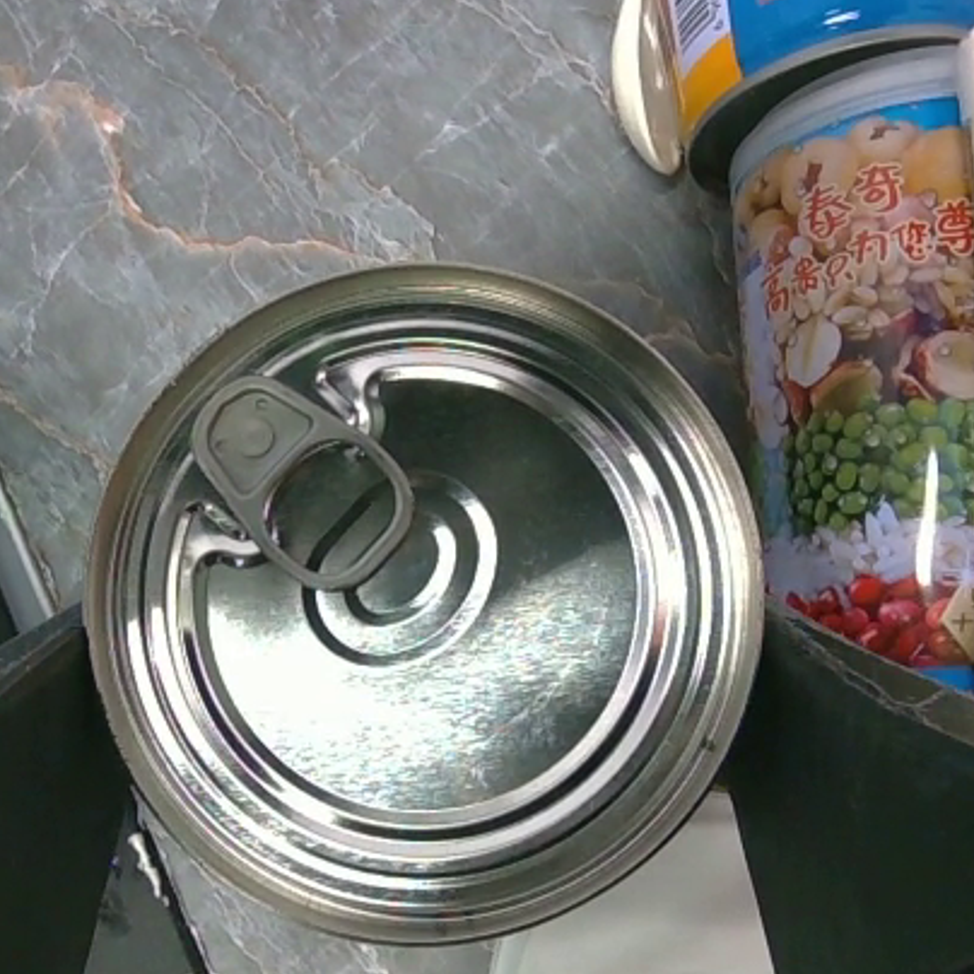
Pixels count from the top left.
Q: If the silver-topped tin @ x=427, y=632 had to go to where the blue can @ x=770, y=6 is, what would the move be in the camera's left/right, up/down and forward/back directions? Report lengths in cm. Count right and up and forward as positive.
A: 6.7, 11.5, 6.8
Q: Is the silver-topped tin @ x=427, y=632 narrow enough to fit between gripper fingers that open to 10 cm? True or false?
A: True.
